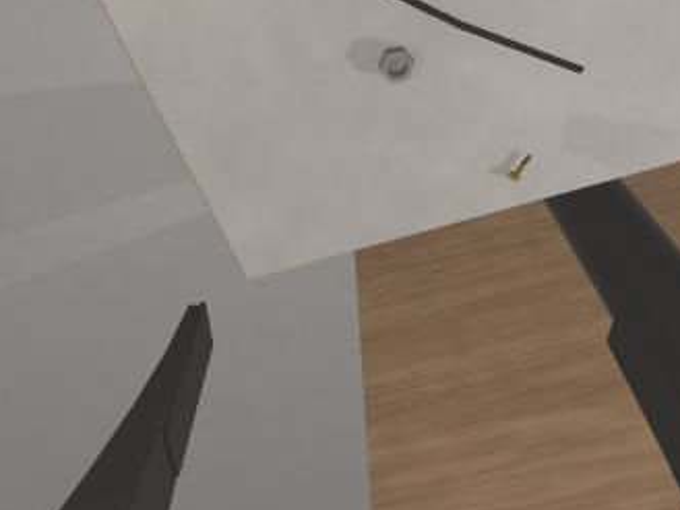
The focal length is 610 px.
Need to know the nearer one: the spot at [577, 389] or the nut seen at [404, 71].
The nut seen at [404, 71] is the nearer one.

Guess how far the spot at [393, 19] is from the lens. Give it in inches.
The depth is 12.0 inches.

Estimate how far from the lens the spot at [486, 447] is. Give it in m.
The camera is 0.636 meters from the spot at [486, 447].

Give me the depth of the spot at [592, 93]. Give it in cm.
I'd estimate 33.1 centimeters.

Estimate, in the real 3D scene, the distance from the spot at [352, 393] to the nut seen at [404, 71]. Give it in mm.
approx 1427 millimeters

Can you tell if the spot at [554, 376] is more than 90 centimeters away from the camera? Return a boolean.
False

